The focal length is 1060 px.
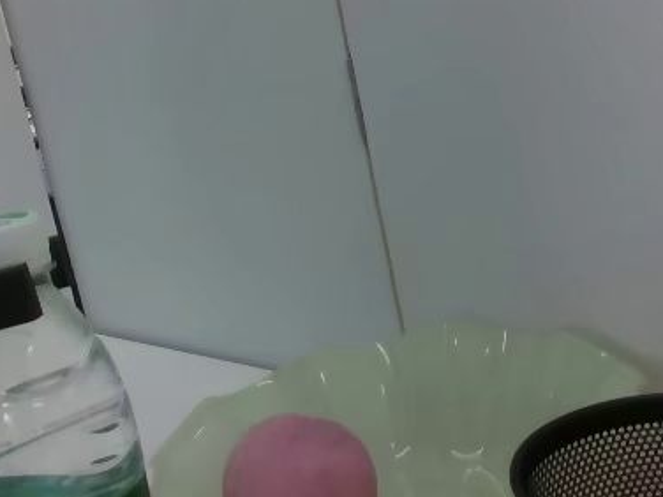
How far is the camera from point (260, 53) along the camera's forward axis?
0.642 m

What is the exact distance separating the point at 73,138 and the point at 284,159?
262mm

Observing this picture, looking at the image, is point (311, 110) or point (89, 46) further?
point (89, 46)

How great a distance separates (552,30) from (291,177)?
0.221m

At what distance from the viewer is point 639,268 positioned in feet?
1.607

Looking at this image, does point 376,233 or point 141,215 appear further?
point 141,215

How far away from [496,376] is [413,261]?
9.0 centimetres

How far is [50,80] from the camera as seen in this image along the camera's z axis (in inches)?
33.24

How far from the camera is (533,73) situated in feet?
1.632

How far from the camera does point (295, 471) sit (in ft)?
1.473

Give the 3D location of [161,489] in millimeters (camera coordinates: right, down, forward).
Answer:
(-74, 104, 468)

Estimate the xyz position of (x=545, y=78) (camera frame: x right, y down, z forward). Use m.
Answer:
(0.099, -0.079, 0.494)

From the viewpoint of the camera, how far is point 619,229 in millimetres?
491

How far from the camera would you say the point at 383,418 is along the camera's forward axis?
54.8cm

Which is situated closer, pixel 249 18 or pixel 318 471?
pixel 318 471

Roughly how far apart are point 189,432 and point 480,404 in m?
0.144

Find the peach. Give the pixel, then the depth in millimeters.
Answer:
[300, 485], 446 millimeters

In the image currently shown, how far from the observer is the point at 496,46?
1.667ft
